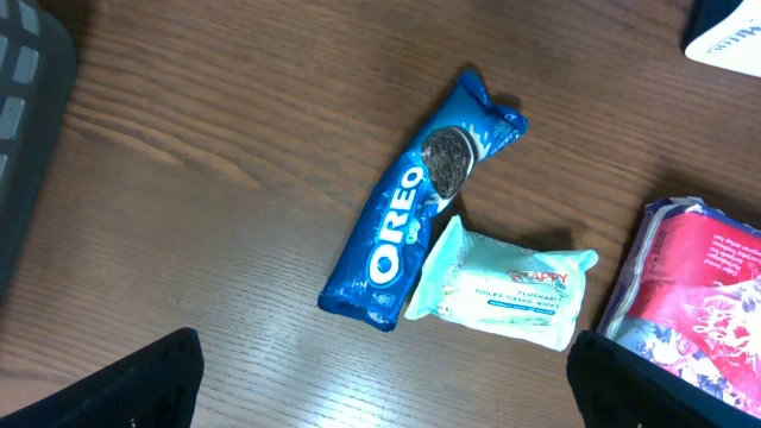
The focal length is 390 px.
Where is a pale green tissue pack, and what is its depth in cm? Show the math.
Position in the image: (505, 287)
Edge pixels: (424, 265), (581, 305)
Size in the image = √((581 − 424)² + (305 − 265)²) = 162 px
Real size ≈ 11.2 cm
Distance from the camera = focal length × real size ÷ size in the image = 390 × 11.2 ÷ 162 = 27.0 cm
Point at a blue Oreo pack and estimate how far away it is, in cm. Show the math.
Position in the image: (415, 203)
Edge pixels: (346, 315), (490, 98)
Size in the image = √((490 − 346)² + (315 − 98)²) = 260 px
Real size ≈ 18.7 cm
Distance from the camera = focal length × real size ÷ size in the image = 390 × 18.7 ÷ 260 = 28.1 cm
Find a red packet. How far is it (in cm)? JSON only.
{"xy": [697, 285], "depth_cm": 23.7}
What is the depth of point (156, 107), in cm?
28.6
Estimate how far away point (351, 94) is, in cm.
28.8
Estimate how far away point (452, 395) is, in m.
0.304
